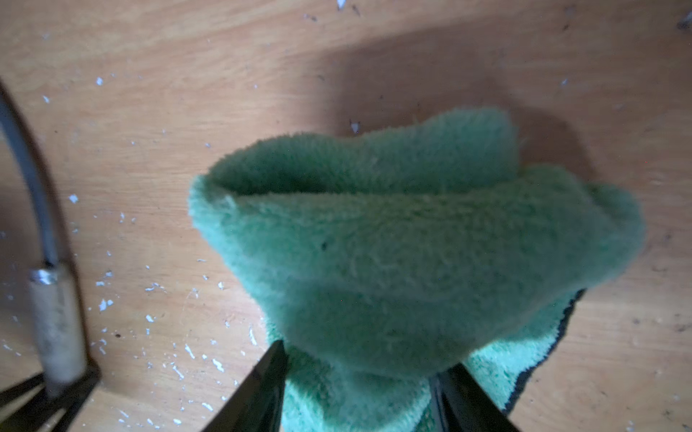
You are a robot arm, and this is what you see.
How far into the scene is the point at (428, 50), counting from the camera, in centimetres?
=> 9.1 cm
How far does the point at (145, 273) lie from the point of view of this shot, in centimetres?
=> 16.8 cm
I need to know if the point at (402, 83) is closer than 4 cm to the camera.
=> no
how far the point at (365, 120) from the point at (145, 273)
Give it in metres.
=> 0.178 m
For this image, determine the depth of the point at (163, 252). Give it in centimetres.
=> 15.7 cm
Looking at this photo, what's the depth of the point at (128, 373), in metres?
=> 0.211 m
